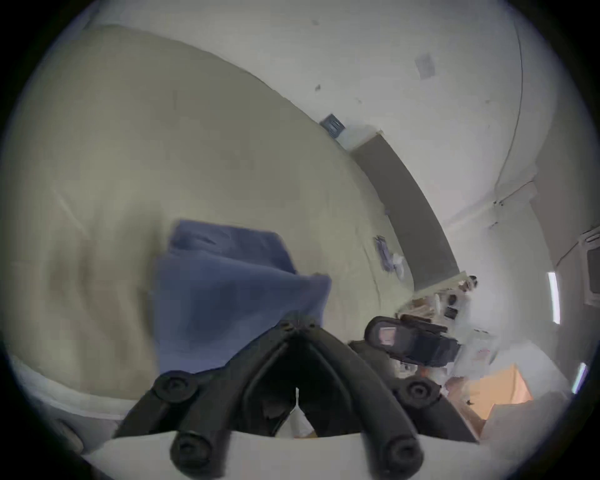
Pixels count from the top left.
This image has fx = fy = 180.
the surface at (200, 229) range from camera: 18 centimetres
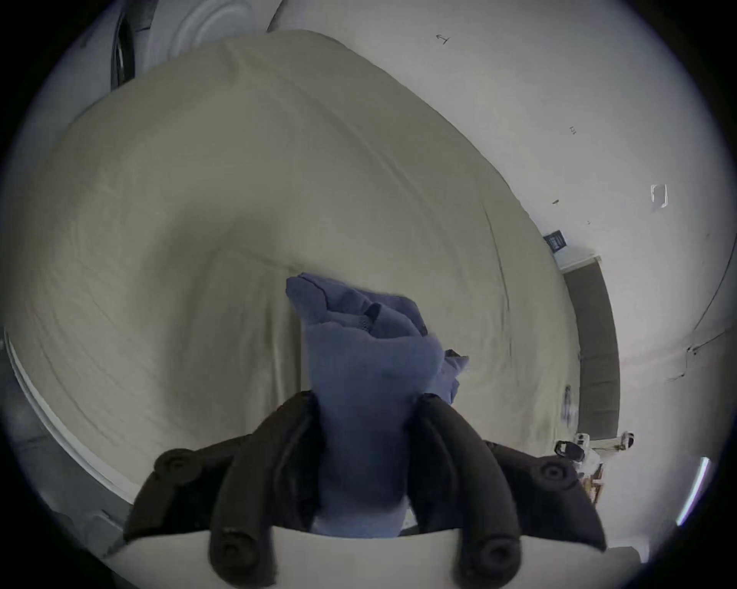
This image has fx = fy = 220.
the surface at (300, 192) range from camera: 20 centimetres
